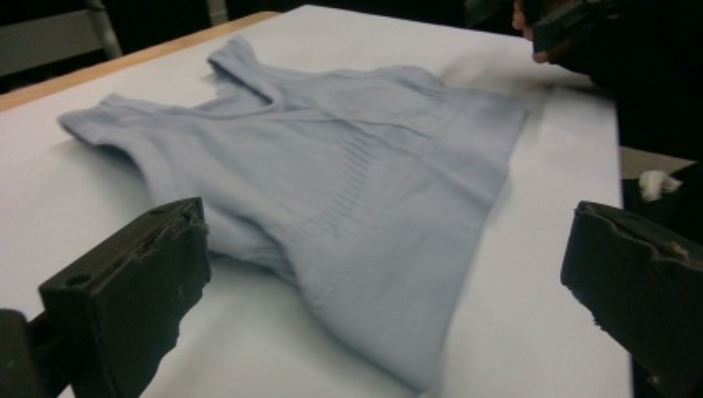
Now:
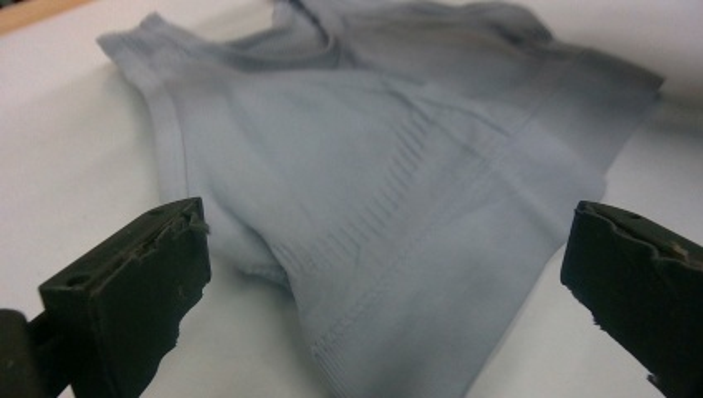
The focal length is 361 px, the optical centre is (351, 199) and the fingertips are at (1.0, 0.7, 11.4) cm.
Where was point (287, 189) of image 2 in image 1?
[266, 194]
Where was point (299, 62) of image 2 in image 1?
[252, 113]
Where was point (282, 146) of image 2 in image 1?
[254, 166]
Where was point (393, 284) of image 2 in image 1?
[370, 247]
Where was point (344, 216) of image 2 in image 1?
[317, 207]
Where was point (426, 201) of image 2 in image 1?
[380, 189]
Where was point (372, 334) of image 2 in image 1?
[361, 284]
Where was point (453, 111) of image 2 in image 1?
[385, 126]
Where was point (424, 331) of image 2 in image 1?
[402, 280]
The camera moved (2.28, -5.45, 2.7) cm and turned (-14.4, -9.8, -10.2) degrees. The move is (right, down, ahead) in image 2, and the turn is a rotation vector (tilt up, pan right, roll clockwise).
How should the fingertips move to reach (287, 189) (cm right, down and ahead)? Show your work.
Match in image 1: (266, 194)
Lens distortion: small
With the camera's turn undone = (266, 194) rotated by (14.4, 9.8, 10.2) degrees = (338, 93)
Parallax in y = 93 - 189 = -96 px
Pixels from centre = 93 - 199 = -106 px
Depth = (focal length * move down - pixels from centre * move ahead) / parallax = (361 * (-5.45) - (-106) * 2.7) / (-96) = (-1967.45 - (-286.2)) / (-96) = -1681.25 / (-96) = 17.5 cm
Right of the camera = (x - centre x) * depth / focal length = (287 - 351) * 17.5 / 361 = -3.1 cm
Down from the camera = (y - centre y) * depth / focal length = (189 - 199) * 17.5 / 361 = -0.5 cm
Offset = (right, down, depth) - fingertips = (-3.1, -0.5, 17.5) - (1.0, 0.7, 11.4) = (-4.1, -1.2, 6.1) cm
Between the fingers? no
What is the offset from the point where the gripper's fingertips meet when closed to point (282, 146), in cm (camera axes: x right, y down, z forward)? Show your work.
Match in image 1: (254, 166)
Lens distortion: small
With the camera's turn undone = (254, 166) rotated by (14.4, 9.8, 10.2) degrees = (330, 61)
Parallax in y = 61 - 146 = -85 px
Pixels from centre = 61 - 199 = -138 px
Depth = (focal length * move down - pixels from centre * move ahead) / parallax = (361 * (-5.45) - (-138) * 2.7) / (-85) = (-1967.45 - (-372.6)) / (-85) = -1594.85 / (-85) = 18.8 cm
Right of the camera = (x - centre x) * depth / focal length = (282 - 351) * 18.8 / 361 = -3.6 cm
Down from the camera = (y - centre y) * depth / focal length = (146 - 199) * 18.8 / 361 = -2.8 cm
Offset = (right, down, depth) - fingertips = (-3.6, -2.8, 18.8) - (1.0, 0.7, 11.4) = (-4.6, -3.5, 7.4) cm
Between the fingers? no
